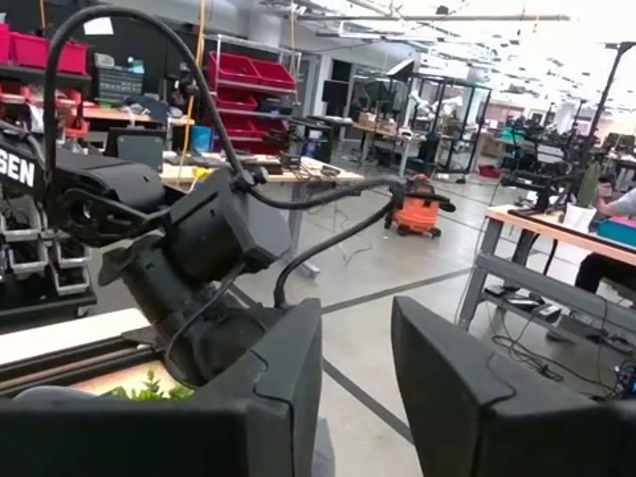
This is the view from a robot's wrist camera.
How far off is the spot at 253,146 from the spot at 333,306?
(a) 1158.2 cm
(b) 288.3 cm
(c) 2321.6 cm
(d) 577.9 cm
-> (b) 288.3 cm
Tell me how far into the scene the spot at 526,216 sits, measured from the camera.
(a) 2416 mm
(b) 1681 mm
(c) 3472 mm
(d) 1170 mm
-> (a) 2416 mm
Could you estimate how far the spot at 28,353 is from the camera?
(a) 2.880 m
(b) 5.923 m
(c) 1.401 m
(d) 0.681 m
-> (d) 0.681 m
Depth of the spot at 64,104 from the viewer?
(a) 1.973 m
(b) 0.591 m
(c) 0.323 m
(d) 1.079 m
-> (a) 1.973 m
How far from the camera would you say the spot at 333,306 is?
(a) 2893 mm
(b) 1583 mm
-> (a) 2893 mm
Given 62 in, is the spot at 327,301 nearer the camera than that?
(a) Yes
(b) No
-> (b) No
